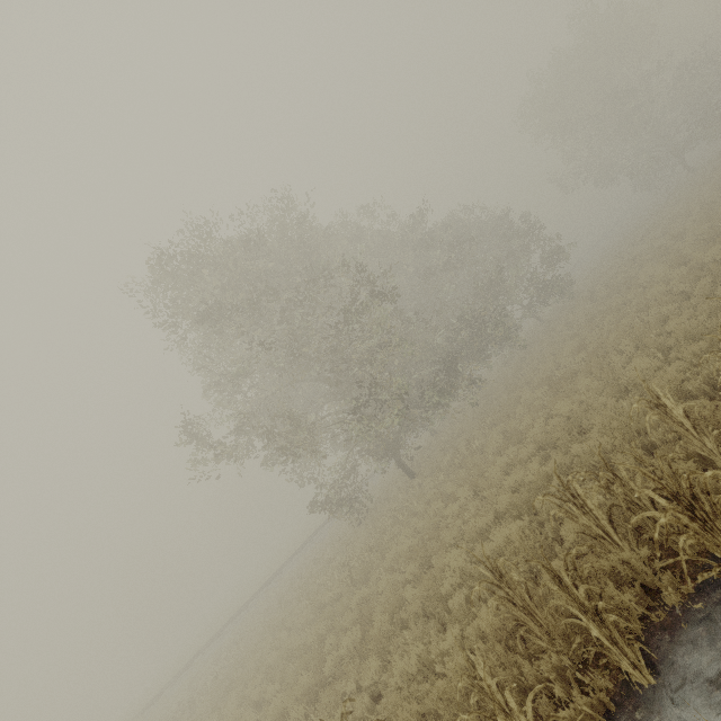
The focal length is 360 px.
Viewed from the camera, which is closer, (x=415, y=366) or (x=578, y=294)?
(x=415, y=366)

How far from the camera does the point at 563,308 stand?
2923 centimetres

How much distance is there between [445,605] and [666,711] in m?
4.59

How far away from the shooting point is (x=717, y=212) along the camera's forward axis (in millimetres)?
16328

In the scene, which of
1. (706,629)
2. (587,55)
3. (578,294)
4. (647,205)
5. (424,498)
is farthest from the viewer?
(647,205)

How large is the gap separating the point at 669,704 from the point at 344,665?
24.6 ft

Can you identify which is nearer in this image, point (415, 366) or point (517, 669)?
point (517, 669)

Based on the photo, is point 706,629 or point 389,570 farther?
point 389,570

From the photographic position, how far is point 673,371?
748cm

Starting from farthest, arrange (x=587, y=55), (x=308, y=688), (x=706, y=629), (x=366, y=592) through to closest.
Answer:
1. (x=587, y=55)
2. (x=366, y=592)
3. (x=308, y=688)
4. (x=706, y=629)

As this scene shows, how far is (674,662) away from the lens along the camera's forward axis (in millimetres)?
3939

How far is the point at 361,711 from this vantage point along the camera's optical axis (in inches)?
269

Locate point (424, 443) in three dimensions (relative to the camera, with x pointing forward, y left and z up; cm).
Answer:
(2792, -493, -641)

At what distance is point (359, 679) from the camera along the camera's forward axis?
303 inches

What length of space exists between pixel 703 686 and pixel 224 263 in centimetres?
1736

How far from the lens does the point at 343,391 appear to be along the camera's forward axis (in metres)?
19.8

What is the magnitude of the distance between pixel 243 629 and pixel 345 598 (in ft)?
51.5

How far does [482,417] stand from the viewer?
17.4 meters
